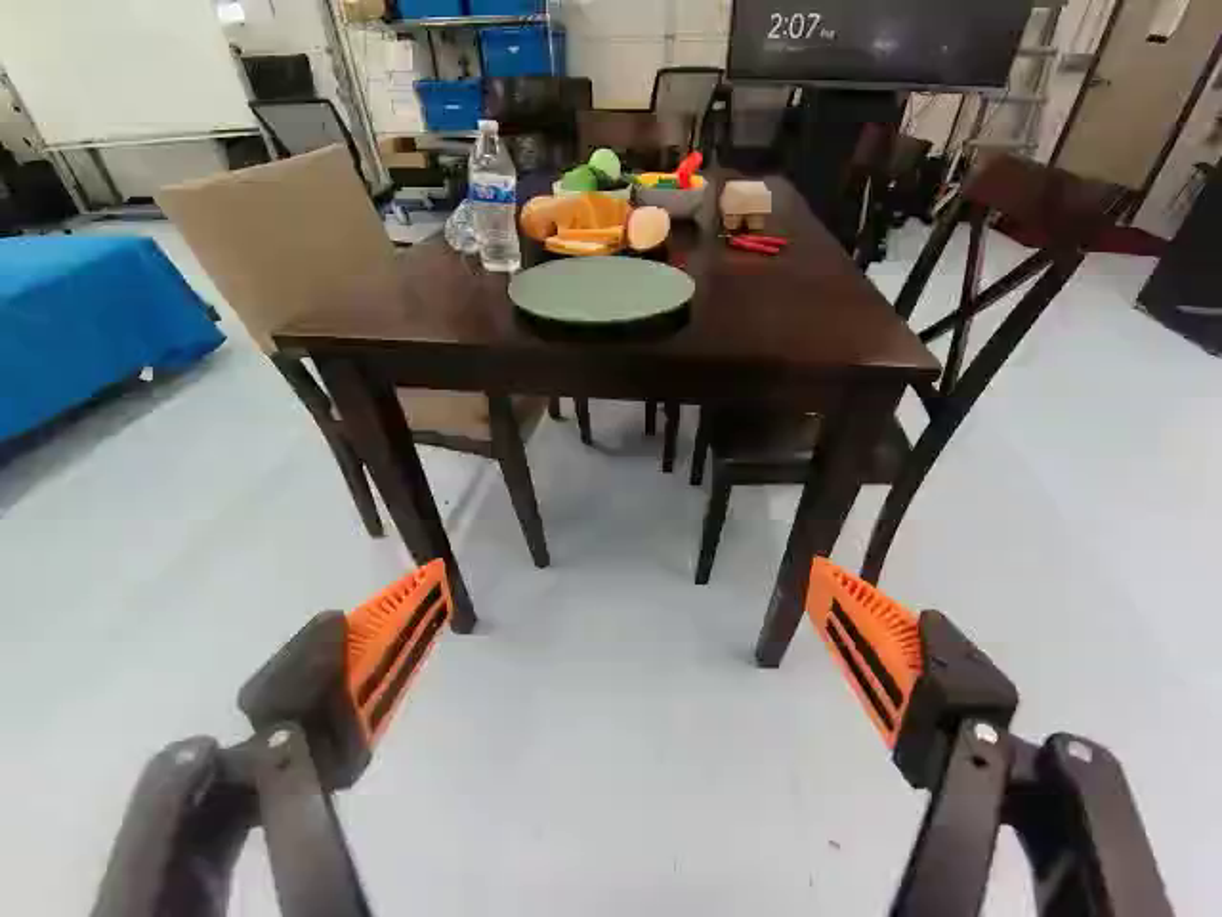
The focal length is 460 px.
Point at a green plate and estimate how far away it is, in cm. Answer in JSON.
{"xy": [579, 291], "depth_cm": 63.8}
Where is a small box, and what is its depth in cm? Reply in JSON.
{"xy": [451, 104], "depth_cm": 310.2}
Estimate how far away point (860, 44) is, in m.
2.647
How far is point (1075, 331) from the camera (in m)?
2.262
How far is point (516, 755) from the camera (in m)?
0.836
